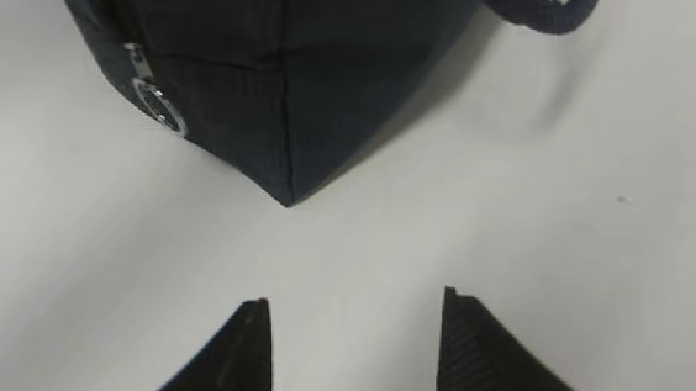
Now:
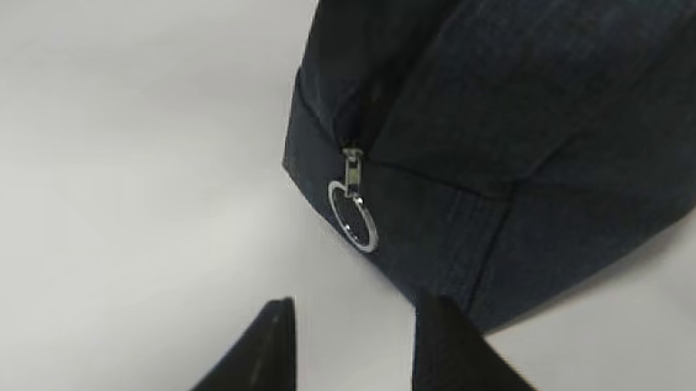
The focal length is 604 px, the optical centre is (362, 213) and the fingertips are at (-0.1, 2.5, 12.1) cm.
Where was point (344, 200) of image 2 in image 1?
[148, 94]
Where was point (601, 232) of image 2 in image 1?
[373, 79]
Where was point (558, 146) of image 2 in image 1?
[278, 11]
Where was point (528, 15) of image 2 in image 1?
out of view
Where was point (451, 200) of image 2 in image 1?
[234, 78]
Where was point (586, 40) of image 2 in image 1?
out of view
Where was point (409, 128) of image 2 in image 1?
[158, 18]
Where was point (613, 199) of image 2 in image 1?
[365, 49]
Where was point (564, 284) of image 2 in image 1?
[366, 131]
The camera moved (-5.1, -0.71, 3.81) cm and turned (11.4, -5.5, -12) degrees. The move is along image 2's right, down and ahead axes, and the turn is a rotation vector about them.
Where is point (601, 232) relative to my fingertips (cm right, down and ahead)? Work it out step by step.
In image 1: (373, 79)
Lens distortion: small
With the camera's turn undone = (373, 79) rotated by (-11.4, 5.5, 12) degrees = (445, 211)
Disparity in x = 445 − 601 = -156 px
Pixels from centre = 445 − 362 = 83 px
Depth = (focal length × move right − pixels from centre × move ahead) / disparity = (604 × (-5.1) − 83 × 3.81) / (-156) = (-3080.4 − 316.23) / (-156) = -3396.63 / (-156) = 21.8 cm
Right of the camera = (x − centre x) × depth / focal length = (601 − 362) × 21.8 / 604 = 8.6 cm
Down from the camera = (y − centre y) × depth / focal length = (232 − 213) × 21.8 / 604 = 0.7 cm
Offset = (right, down, depth) − fingertips = (8.6, 0.7, 21.8) − (-0.1, 2.5, 12.1) = (8.7, -1.8, 9.7) cm
Would closing now pinch that exact spot? no
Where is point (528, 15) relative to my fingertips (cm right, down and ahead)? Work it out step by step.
In image 1: out of view, so can't triangulate
Depth ≈ 15.0 cm
Right of the camera = (x − centre x) × depth / focal length = (528 − 362) × 15.0 / 604 = 4.1 cm
Down from the camera = (y − centre y) × depth / focal length = (15 − 213) × 15.0 / 604 = -4.9 cm
Offset = (right, down, depth) − fingertips = (4.1, -4.9, 15.0) − (-0.1, 2.5, 12.1) = (4.2, -7.4, 2.9) cm
Would closing now pinch that exact spot? no
